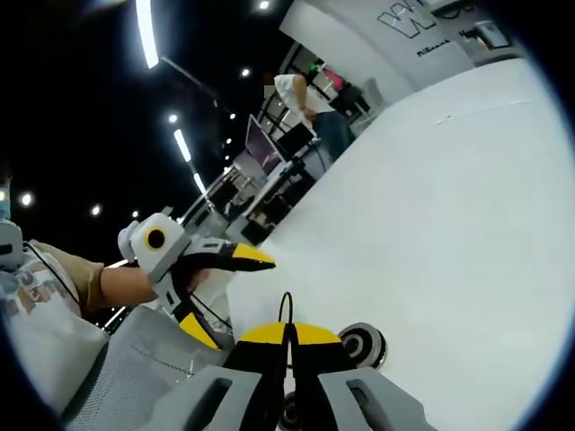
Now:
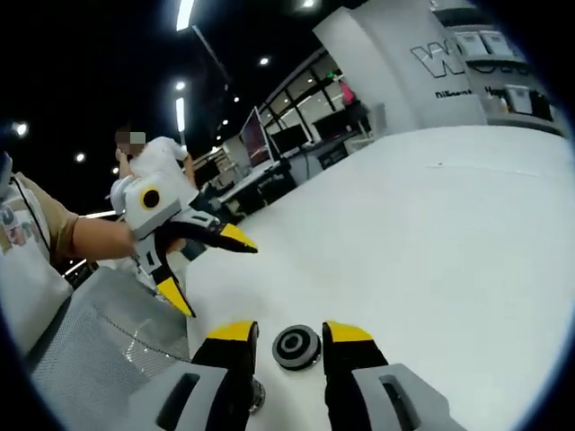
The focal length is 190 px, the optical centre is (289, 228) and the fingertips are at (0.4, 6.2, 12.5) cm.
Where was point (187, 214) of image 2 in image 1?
[198, 244]
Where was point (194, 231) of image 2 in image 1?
[209, 259]
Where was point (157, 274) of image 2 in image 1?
[179, 312]
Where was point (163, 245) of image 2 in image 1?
[185, 280]
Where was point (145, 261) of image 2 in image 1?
[166, 302]
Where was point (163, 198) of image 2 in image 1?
[168, 236]
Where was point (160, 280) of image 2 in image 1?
[181, 318]
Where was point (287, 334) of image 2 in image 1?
[345, 336]
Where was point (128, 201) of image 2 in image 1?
[135, 247]
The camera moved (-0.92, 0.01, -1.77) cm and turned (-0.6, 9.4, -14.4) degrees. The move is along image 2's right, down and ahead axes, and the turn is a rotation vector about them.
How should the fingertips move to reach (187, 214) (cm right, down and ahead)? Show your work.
Same point in image 1: (198, 244)
Lens distortion: too large to triangulate
Depth by eye ≈ 21.7 cm
Right of the camera ≈ -13.0 cm
Down from the camera ≈ -1.8 cm
From the fingertips = (right, down, depth) - fingertips = (-13.0, -1.8, 21.7) - (0.4, 6.2, 12.5) = (-13.4, -8.0, 9.2) cm
Would closing now pinch that exact spot? no
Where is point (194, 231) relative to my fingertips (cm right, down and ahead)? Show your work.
Same point in image 1: (209, 259)
Lens distortion: too large to triangulate
Depth by eye ≈ 20.9 cm
Right of the camera ≈ -11.5 cm
Down from the camera ≈ 0.4 cm
From the fingertips = (right, down, depth) - fingertips = (-11.5, 0.4, 20.9) - (0.4, 6.2, 12.5) = (-11.9, -5.8, 8.4) cm
Would closing now pinch that exact spot? no
